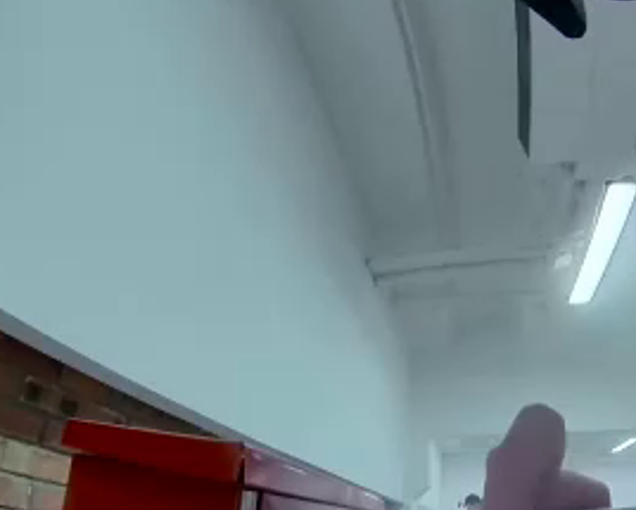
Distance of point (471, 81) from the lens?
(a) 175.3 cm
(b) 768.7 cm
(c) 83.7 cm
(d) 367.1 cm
a
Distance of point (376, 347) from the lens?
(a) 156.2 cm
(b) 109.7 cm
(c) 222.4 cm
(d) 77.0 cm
c
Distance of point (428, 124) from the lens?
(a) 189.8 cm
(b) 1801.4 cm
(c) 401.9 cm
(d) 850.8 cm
a
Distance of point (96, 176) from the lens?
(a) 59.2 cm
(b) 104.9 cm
a
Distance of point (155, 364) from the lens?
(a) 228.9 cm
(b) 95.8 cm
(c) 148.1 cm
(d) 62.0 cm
d
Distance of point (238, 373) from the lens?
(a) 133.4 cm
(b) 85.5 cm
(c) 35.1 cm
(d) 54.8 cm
b
